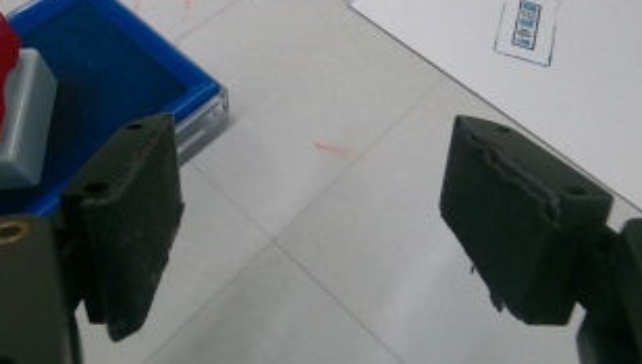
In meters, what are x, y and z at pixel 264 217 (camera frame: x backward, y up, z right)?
(-0.154, -0.012, -0.020)

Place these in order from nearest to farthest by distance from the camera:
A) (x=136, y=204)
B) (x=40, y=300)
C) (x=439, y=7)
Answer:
(x=40, y=300)
(x=136, y=204)
(x=439, y=7)

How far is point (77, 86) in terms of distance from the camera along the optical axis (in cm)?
15.5

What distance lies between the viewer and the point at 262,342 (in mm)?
135

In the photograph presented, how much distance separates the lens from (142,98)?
0.509 ft

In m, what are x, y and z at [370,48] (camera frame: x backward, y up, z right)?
(-0.194, 0.056, 0.021)

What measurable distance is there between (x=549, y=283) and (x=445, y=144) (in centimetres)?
9.8

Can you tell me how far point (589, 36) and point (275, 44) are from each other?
0.449 feet

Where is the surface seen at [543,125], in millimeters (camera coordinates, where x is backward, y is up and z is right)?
(-182, 22, 85)

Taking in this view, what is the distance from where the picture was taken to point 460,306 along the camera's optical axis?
146 mm

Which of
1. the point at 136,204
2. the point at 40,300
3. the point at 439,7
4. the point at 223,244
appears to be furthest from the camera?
the point at 439,7

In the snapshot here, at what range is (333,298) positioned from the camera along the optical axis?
0.470 feet

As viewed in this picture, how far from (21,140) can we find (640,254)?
0.500 feet

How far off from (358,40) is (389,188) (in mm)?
71

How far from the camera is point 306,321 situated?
139 mm

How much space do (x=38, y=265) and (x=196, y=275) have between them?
81 mm

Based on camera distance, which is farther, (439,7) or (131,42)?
(439,7)

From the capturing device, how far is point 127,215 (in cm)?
7.6

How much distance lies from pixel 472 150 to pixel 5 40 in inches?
5.49

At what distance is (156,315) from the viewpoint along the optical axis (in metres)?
0.135

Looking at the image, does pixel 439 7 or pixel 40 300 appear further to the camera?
pixel 439 7

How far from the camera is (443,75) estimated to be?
0.191 m

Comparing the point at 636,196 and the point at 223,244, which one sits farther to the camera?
the point at 636,196
